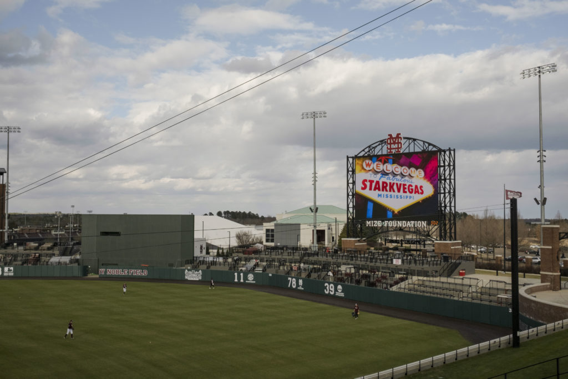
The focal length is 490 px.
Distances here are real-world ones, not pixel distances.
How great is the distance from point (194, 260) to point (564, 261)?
51472mm

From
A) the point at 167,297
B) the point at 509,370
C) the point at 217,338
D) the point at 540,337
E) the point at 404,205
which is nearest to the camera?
the point at 509,370

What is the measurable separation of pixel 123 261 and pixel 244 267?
20.2 metres

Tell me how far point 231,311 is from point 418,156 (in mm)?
34541

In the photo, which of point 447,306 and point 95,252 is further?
point 95,252

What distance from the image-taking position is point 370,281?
5216cm

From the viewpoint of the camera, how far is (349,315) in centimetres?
4059

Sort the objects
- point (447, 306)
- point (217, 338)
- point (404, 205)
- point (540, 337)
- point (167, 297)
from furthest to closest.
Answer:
point (404, 205) → point (167, 297) → point (447, 306) → point (217, 338) → point (540, 337)

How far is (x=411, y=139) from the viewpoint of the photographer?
64.9m

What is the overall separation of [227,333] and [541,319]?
2029cm

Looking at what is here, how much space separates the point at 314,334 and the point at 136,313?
16.5 metres

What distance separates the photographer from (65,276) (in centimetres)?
6894

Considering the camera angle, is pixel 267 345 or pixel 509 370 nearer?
pixel 509 370

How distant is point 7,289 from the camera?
185 ft

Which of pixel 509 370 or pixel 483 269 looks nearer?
pixel 509 370

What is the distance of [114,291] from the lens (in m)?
55.1

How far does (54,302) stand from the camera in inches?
1852

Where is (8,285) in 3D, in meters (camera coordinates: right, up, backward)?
(-33.63, -11.70, -59.66)

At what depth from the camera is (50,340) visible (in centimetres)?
3097

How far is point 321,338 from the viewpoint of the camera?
32000 mm

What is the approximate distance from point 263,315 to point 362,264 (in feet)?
80.8

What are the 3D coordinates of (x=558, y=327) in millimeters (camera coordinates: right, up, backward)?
(14666, -7385, -26172)

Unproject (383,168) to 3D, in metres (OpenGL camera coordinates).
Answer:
(13.67, 2.91, -67.56)
